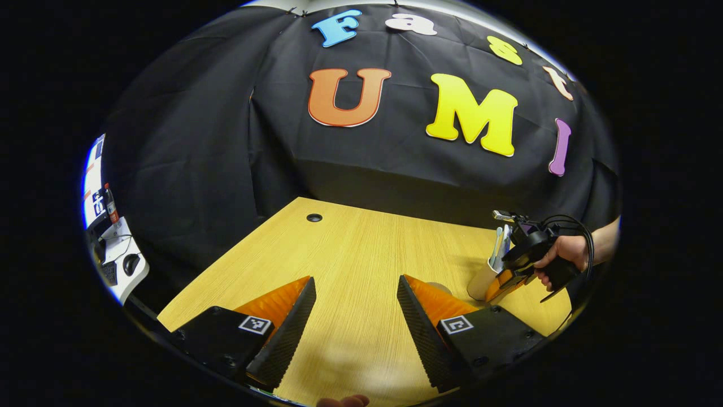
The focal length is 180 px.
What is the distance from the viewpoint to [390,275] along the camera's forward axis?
0.428m

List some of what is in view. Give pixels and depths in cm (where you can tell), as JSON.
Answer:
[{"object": "cup", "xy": [479, 281], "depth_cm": 34.8}, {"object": "coaster", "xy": [436, 285]}, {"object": "tabletop", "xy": [314, 217], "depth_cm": 63.7}, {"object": "table", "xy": [361, 249], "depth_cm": 51.6}, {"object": "pale toothbrush", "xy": [496, 247]}]

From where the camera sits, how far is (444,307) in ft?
0.290

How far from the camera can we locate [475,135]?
539 millimetres

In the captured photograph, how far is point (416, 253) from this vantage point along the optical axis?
524 millimetres

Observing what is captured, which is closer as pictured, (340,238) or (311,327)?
(311,327)

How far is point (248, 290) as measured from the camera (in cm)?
29.8

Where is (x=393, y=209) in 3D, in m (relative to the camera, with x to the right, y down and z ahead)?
(0.132, 0.010, 0.735)

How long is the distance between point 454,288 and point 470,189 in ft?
1.445

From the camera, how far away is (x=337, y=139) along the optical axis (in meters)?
0.638

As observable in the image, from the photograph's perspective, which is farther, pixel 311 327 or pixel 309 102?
pixel 309 102

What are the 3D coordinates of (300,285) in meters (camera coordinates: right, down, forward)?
(-0.048, 0.070, 0.124)

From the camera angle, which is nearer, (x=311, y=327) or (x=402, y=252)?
(x=311, y=327)

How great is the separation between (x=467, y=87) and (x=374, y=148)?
1.618 ft

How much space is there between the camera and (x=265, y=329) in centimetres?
5.8

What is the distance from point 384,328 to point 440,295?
0.269 meters

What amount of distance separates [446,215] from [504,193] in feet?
0.961

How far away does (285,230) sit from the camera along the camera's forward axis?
535mm
